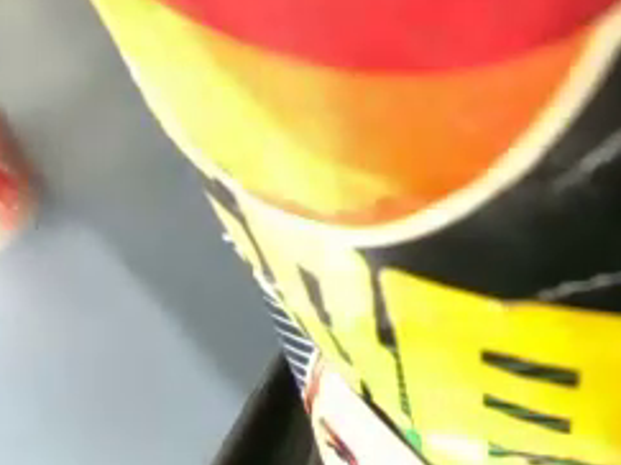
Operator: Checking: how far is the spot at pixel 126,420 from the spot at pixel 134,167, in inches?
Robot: 5.0 inches.
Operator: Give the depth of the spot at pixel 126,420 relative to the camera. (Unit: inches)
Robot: 12.6 inches.
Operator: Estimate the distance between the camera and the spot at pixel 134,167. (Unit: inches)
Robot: 15.8 inches.
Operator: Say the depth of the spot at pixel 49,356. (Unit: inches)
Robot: 13.7 inches.
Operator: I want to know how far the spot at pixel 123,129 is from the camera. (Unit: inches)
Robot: 16.5 inches.
